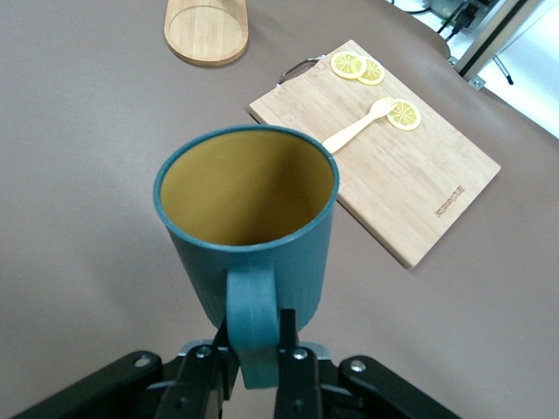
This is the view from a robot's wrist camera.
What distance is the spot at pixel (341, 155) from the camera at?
The spot at pixel (341, 155) has a depth from the camera of 493 millimeters.
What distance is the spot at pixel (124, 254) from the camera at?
The spot at pixel (124, 254) has a depth from the camera of 414 millimeters.
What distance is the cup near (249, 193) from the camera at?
The cup near (249, 193) has a depth from the camera of 192 millimeters.
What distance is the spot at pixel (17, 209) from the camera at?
The spot at pixel (17, 209) has a depth from the camera of 417 millimeters.
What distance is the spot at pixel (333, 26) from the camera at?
The spot at pixel (333, 26) has a depth from the camera of 618 millimeters.
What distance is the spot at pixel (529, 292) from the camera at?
The spot at pixel (529, 292) has a depth from the camera of 467 millimeters.
